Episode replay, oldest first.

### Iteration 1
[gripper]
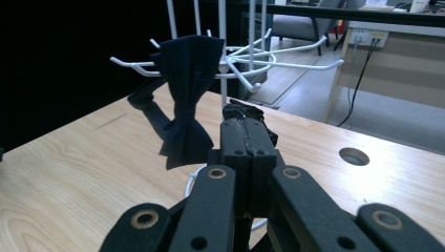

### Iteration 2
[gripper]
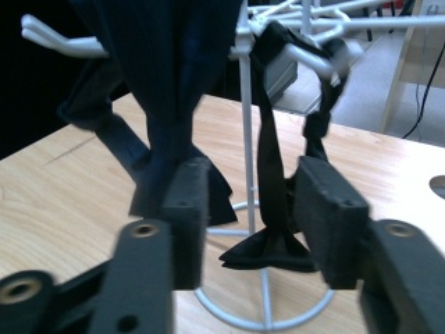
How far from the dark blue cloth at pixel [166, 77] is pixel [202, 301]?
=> 20.4 cm.
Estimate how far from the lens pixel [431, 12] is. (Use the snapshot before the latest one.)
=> 118.1 cm.
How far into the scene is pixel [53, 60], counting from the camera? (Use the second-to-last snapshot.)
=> 96.4 cm.
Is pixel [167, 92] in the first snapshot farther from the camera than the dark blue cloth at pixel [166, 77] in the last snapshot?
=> Yes.
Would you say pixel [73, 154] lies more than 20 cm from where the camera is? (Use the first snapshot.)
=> Yes.
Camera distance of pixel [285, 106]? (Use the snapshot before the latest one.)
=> 183.9 cm.
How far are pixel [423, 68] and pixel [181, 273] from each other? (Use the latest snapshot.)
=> 147.7 cm.
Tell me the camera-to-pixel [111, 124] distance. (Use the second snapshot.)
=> 15.1 cm.
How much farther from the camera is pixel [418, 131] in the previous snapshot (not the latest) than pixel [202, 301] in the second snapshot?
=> 133.8 cm.
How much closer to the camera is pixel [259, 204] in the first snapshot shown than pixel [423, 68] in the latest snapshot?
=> 113.2 cm.
